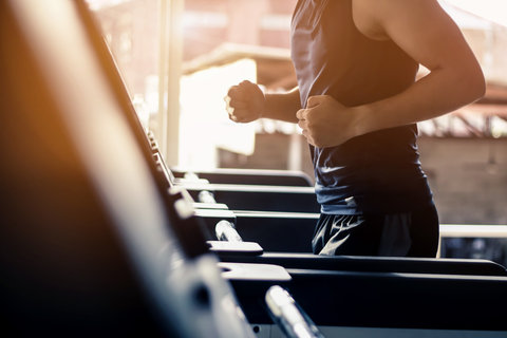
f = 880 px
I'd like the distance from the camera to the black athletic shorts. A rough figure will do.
168 centimeters.
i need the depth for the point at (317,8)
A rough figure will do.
170 centimeters.
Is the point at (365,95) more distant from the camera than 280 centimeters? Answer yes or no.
No.
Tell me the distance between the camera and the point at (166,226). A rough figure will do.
94 centimeters.
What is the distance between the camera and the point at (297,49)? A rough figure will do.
180 centimeters.
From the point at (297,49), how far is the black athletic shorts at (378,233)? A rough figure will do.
42 centimeters.
